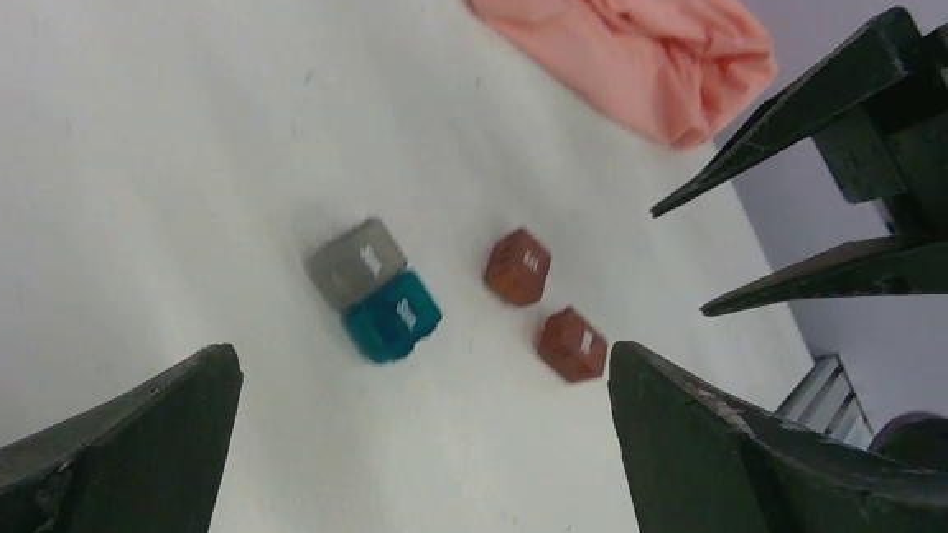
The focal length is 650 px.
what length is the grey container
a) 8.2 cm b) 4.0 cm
b) 4.0 cm
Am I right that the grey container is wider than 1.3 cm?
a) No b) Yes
b) Yes
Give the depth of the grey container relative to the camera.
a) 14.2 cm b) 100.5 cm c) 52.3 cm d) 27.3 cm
d) 27.3 cm
